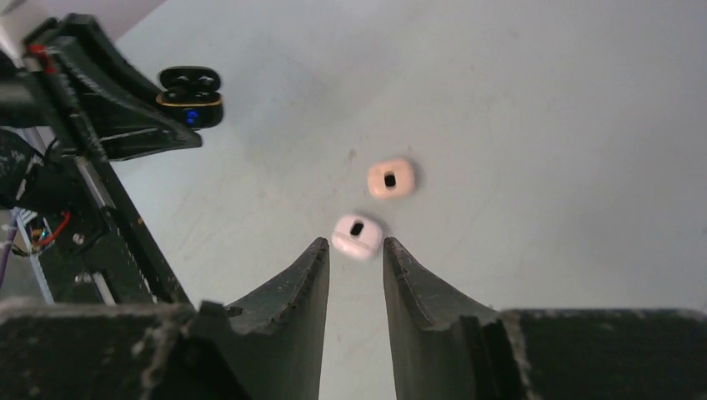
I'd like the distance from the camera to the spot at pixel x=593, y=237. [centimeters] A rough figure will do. 36 centimeters
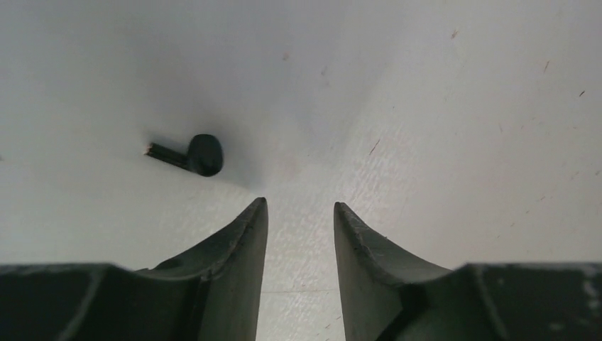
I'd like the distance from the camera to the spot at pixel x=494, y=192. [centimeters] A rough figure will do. 22 centimeters
